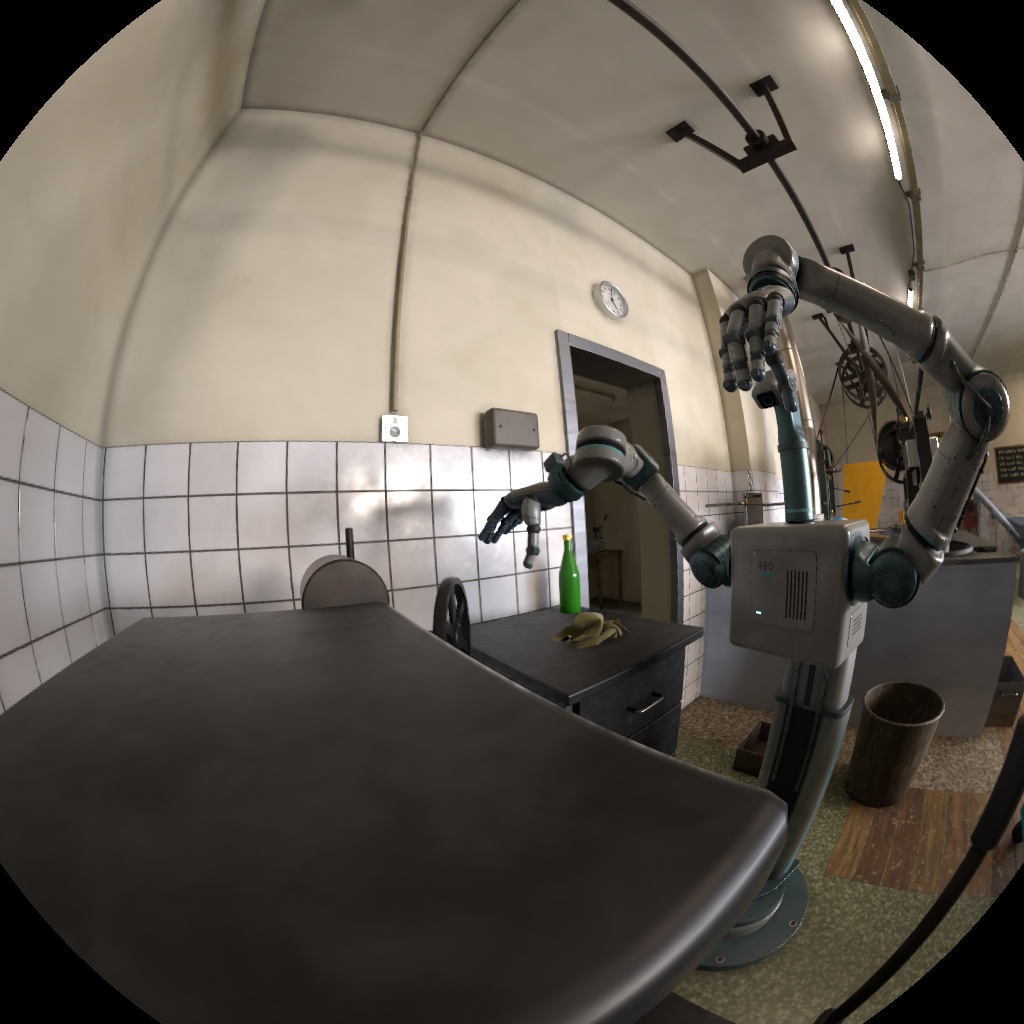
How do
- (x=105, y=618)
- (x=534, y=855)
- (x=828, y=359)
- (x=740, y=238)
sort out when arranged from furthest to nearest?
(x=828, y=359) > (x=740, y=238) > (x=105, y=618) > (x=534, y=855)

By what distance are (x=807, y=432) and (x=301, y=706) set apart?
10.261 ft

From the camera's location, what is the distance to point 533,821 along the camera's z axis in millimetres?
89

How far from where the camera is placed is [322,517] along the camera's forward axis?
0.968m

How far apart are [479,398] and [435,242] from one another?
70.3 cm

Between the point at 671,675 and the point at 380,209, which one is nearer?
the point at 671,675

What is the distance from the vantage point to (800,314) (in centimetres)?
269.6

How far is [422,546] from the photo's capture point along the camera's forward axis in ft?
3.720

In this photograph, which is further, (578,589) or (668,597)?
(668,597)

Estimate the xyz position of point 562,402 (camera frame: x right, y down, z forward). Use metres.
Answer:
(0.209, -0.452, 1.491)

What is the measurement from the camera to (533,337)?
56.59 inches

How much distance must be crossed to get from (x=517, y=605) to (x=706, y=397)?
6.525ft

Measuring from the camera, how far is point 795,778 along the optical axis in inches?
21.96

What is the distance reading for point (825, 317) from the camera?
8.533 ft

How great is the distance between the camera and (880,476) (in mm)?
3077

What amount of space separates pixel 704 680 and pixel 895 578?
210.8cm

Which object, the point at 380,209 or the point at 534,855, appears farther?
the point at 380,209

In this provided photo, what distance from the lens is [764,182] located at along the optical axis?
49.65 inches

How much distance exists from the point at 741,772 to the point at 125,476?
256.2cm

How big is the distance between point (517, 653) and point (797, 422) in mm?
826

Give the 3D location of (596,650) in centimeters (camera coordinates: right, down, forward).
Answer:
(21.2, 34.8, 87.9)

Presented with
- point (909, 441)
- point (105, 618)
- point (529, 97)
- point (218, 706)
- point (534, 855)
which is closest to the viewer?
point (534, 855)

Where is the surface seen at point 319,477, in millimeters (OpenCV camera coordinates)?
(-549, -98, 968)
